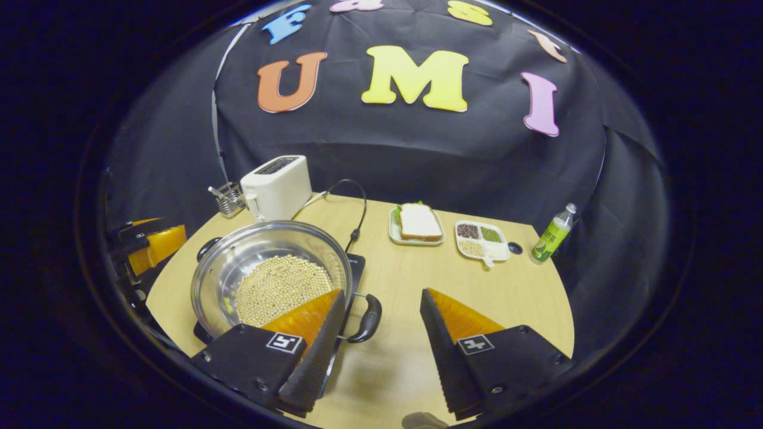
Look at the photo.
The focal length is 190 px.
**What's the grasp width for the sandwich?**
~10.2 cm

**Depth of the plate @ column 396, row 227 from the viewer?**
~52.4 cm

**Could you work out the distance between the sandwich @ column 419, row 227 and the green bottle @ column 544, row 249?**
~36.6 cm

